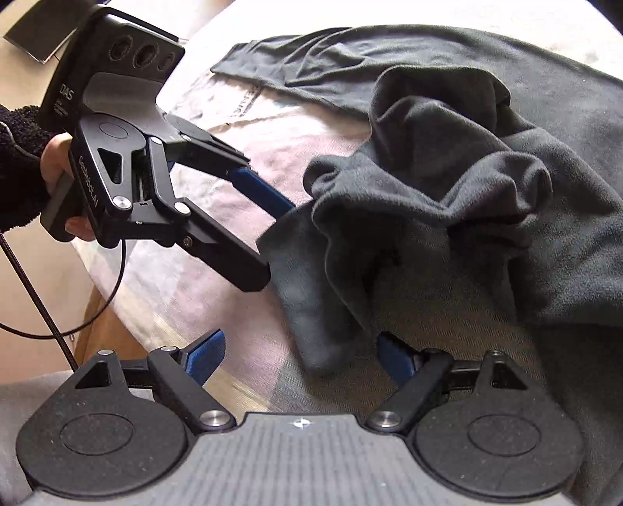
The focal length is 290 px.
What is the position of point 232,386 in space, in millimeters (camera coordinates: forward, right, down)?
(222, -63, 100)

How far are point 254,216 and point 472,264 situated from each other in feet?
0.68

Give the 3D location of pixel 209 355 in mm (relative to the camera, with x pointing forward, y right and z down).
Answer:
(113, -41, 37)

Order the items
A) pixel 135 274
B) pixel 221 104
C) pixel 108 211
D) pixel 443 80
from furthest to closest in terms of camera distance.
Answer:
pixel 221 104 > pixel 135 274 > pixel 443 80 > pixel 108 211

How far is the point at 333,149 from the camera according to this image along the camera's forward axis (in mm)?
255

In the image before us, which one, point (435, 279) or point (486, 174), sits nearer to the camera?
point (486, 174)

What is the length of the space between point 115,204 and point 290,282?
12.8 cm

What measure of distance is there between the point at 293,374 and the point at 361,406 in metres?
0.06

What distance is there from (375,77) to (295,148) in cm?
11.9

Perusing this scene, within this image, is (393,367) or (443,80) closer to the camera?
(393,367)

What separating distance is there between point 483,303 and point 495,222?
0.176 feet

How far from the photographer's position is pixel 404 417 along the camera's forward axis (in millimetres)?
60

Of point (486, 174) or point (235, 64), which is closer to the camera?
point (486, 174)

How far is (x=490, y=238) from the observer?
0.13 meters

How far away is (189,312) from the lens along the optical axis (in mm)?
282

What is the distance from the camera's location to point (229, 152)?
198mm

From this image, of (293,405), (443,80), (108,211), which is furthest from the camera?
(293,405)

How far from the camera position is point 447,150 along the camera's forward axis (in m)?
0.14

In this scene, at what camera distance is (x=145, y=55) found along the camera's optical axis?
0.403 ft

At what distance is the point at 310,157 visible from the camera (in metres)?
0.27

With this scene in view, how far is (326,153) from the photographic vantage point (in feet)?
0.85

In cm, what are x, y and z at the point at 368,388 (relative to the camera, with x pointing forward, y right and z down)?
(17.2, 3.8, 7.8)

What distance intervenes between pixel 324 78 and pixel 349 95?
0.06m
